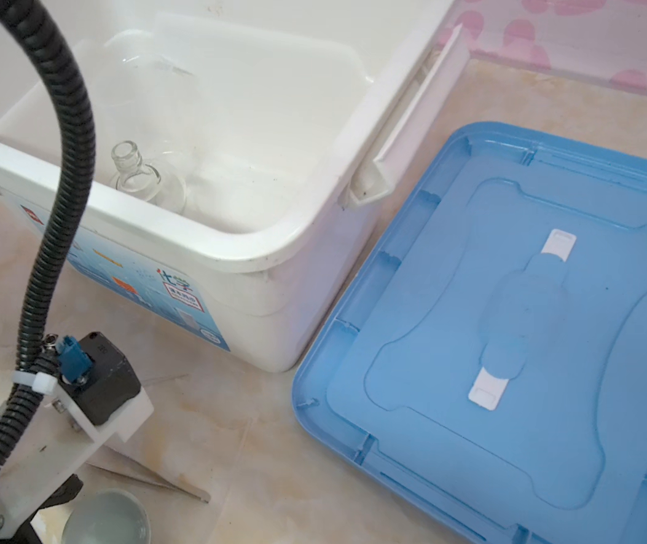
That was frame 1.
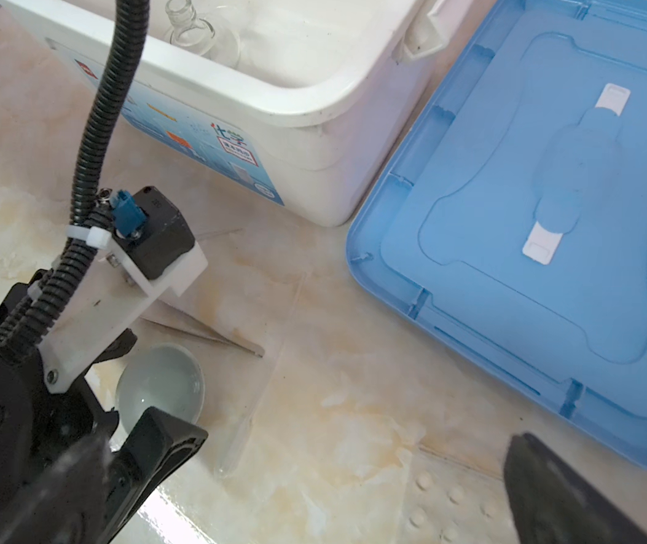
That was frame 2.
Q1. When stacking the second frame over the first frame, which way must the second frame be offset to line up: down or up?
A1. Down

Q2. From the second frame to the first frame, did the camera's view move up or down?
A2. Up

